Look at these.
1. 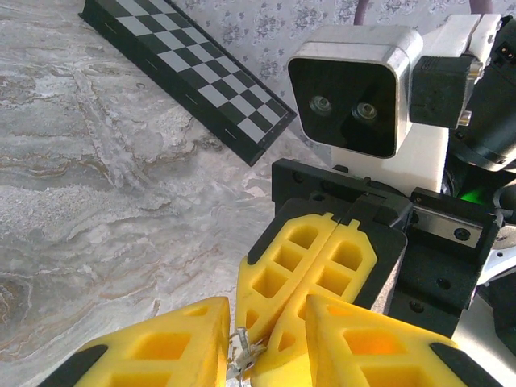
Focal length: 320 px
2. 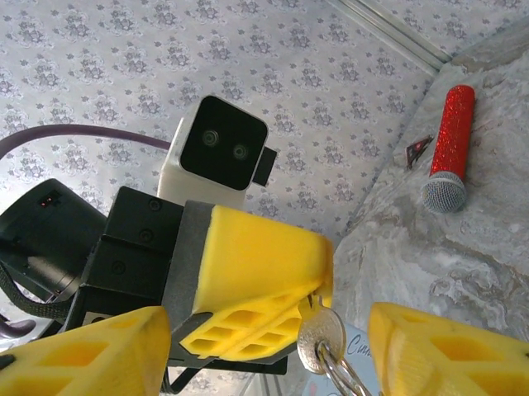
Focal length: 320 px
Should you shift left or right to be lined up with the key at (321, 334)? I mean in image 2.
Right
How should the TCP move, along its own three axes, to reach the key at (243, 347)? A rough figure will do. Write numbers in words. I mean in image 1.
One centimetre to the left, one centimetre down, zero centimetres back
